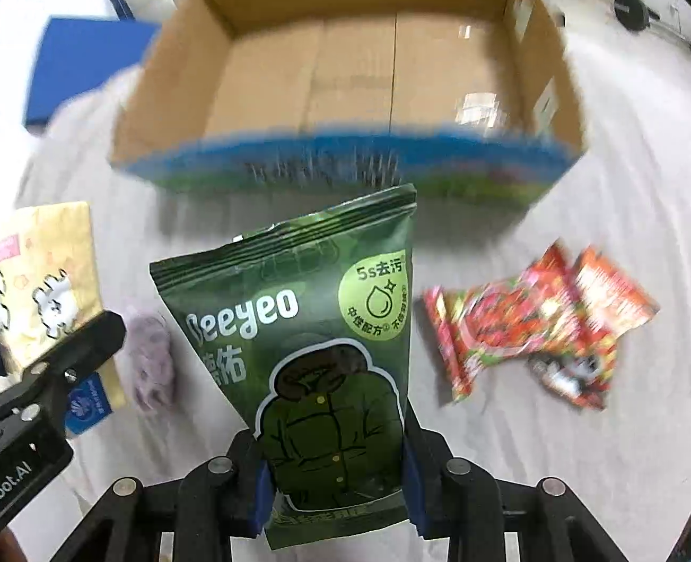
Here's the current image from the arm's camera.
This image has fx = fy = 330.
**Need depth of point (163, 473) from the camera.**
24.4 cm, roughly.

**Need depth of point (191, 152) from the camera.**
18.8 cm, roughly.

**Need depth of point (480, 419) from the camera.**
20.2 cm, roughly.

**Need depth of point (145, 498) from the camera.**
5.7 cm, roughly.

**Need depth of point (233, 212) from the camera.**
26.3 cm, roughly.

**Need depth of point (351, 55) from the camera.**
26.2 cm, roughly.

